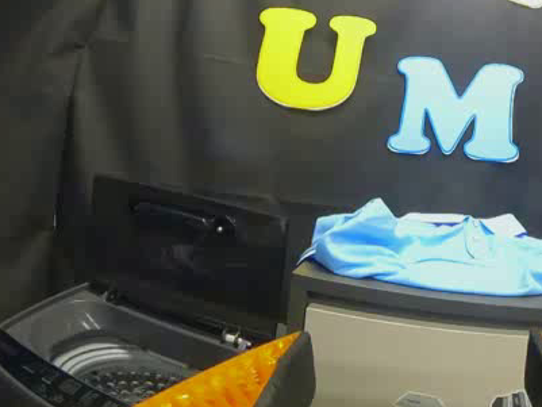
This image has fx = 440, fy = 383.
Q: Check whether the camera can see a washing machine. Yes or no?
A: yes
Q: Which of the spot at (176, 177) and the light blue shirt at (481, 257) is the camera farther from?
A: the spot at (176, 177)
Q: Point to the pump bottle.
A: I don't see the pump bottle anywhere in the frame.
